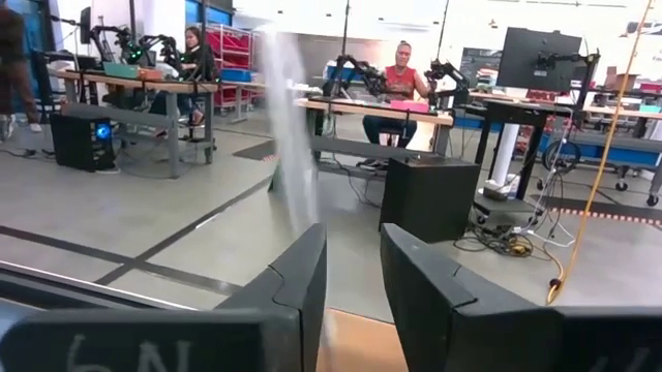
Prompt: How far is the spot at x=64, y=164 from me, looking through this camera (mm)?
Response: 3058 mm

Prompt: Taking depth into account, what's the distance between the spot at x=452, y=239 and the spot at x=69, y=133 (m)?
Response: 3.328 m

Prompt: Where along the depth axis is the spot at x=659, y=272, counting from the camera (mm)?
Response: 2260 mm

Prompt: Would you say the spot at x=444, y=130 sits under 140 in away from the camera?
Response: yep

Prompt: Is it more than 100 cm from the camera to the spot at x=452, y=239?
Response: yep

